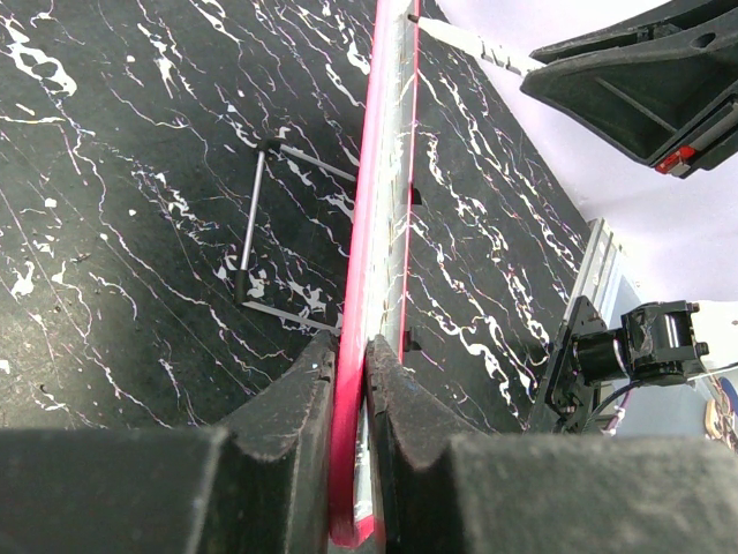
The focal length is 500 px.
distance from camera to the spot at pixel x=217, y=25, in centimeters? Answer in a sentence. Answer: Judging by eye, the spot at pixel x=217, y=25 is 42.6 centimetres from the camera.
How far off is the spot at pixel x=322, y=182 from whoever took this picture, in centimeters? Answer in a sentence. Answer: The z-distance from the camera to the spot at pixel x=322, y=182 is 45.1 centimetres.
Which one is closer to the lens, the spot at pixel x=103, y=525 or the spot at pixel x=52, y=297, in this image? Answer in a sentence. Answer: Out of the spot at pixel x=103, y=525 and the spot at pixel x=52, y=297, closest to the camera is the spot at pixel x=103, y=525.
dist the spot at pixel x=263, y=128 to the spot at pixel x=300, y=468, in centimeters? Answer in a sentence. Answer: As the crow flies, the spot at pixel x=263, y=128 to the spot at pixel x=300, y=468 is 39.9 centimetres.
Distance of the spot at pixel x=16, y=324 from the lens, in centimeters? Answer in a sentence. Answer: The range from the camera to the spot at pixel x=16, y=324 is 27.1 centimetres.
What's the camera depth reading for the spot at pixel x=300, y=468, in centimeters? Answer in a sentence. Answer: The z-distance from the camera to the spot at pixel x=300, y=468 is 6.8 centimetres.
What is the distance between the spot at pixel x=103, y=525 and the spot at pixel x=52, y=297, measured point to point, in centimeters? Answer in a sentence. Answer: The direct distance between the spot at pixel x=103, y=525 and the spot at pixel x=52, y=297 works out to 30.8 centimetres.
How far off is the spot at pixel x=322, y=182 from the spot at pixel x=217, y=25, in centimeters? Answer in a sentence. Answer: Going straight from the spot at pixel x=217, y=25 to the spot at pixel x=322, y=182 covers 16.1 centimetres.
